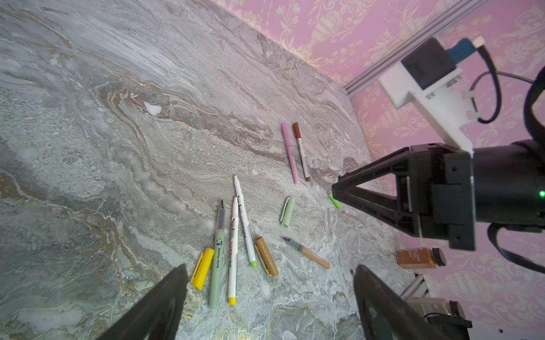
What's the forward offset of the pens at (233, 252) from the fingertips along the tool axis?
(A) 12 centimetres (B) 24 centimetres
-> (A)
The pens at (233, 252) — left of the gripper or not?
(A) No (B) Yes
-> (B)
